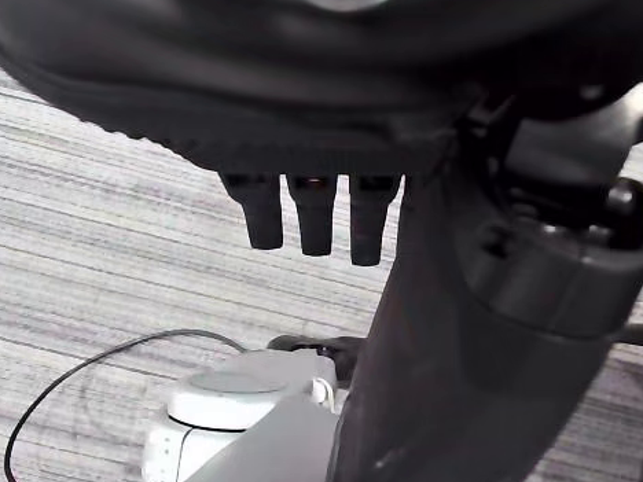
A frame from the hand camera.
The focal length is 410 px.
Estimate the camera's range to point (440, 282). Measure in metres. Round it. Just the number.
0.06

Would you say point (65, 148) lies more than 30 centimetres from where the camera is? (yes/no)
yes

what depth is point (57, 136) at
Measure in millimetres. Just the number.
645

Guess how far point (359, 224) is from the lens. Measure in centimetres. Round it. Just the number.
14

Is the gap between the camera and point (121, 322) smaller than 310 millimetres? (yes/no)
no

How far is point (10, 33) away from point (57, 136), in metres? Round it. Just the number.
0.69

